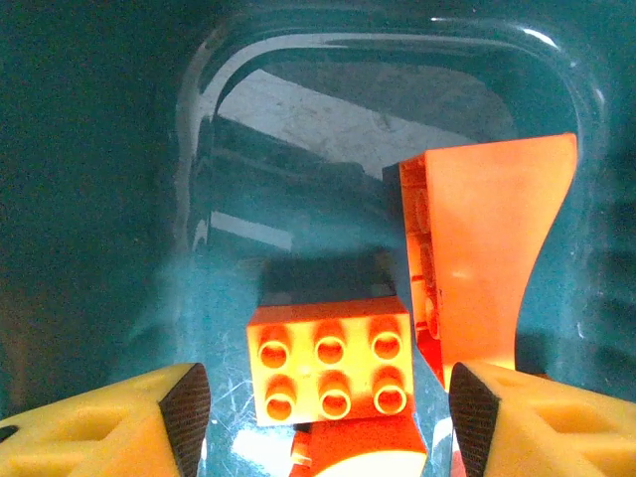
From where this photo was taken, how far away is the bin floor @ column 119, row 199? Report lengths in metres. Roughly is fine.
0.10 m
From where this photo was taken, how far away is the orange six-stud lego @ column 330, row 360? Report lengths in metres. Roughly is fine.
0.11 m
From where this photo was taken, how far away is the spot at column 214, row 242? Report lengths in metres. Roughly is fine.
0.13 m
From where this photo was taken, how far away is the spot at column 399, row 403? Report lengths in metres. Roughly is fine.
0.11 m
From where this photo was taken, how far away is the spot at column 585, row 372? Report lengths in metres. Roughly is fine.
0.13 m
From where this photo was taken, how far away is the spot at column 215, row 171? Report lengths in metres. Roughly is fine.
0.12 m
